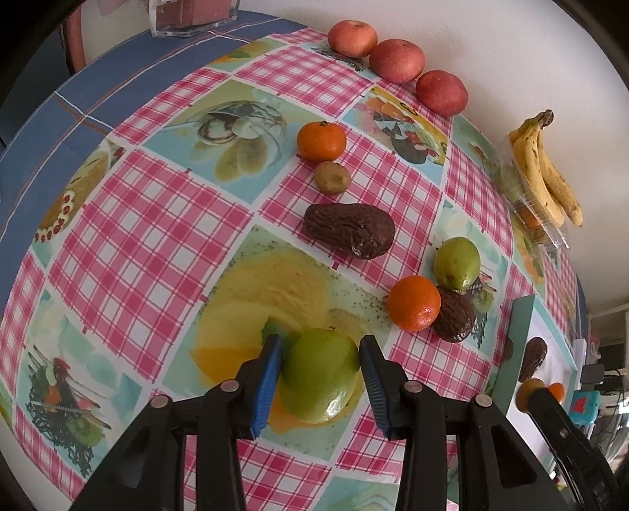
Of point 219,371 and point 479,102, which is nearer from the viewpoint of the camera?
point 219,371

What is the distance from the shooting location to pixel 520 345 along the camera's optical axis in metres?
0.168

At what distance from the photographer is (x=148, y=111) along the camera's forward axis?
0.140 meters

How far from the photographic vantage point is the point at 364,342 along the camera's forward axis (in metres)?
0.111

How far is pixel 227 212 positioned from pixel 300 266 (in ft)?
0.194

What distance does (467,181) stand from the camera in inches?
8.85

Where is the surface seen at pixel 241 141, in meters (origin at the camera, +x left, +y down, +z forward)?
(0.059, -0.104, 0.158)

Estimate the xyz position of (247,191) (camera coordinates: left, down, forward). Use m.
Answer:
(0.048, -0.057, 0.151)

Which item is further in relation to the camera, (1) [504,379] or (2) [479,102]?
(2) [479,102]

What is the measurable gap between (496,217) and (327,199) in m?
0.219

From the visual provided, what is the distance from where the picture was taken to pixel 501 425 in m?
0.049

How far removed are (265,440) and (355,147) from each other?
22.9 cm

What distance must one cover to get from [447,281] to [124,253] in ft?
0.732

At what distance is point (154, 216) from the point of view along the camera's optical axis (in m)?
0.128

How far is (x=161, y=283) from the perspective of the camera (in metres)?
0.121

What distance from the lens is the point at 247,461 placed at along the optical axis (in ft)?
0.362

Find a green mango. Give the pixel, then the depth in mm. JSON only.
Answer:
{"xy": [320, 377], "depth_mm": 105}

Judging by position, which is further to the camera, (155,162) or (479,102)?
(479,102)
